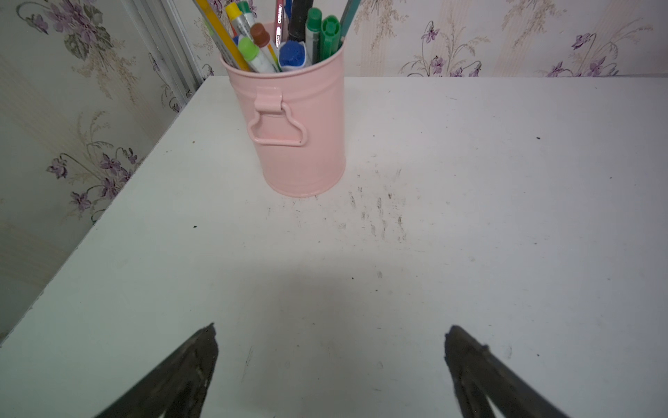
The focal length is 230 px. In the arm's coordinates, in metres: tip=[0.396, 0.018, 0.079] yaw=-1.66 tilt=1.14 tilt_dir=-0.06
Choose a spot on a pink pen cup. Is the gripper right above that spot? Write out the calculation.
Pink pen cup: at (300, 127)
Going straight down, the gripper lands at: (337, 363)
Gap right in the picture ≈ -0.022 m
Gap up in the picture ≈ 0.130 m
Picture right, in the arm's axes = (cos(yaw), sin(yaw)) = (cos(-1.66), sin(-1.66)) = (-0.089, -0.996)
Picture up, in the arm's axes = (-sin(yaw), cos(yaw)) = (0.996, -0.089)
Move = gap right · picture right + gap up · picture up = -0.022 · (-0.089, -0.996) + 0.130 · (0.996, -0.089) = (0.131, 0.010) m
New position = tip + move = (0.396, 0.018) + (0.131, 0.010) = (0.527, 0.028) m
Distance to move = √(0.131² + 0.010²) = 0.131 m
Lined up (within 0.02 m)? 0.131 ≥ 0.02, so no
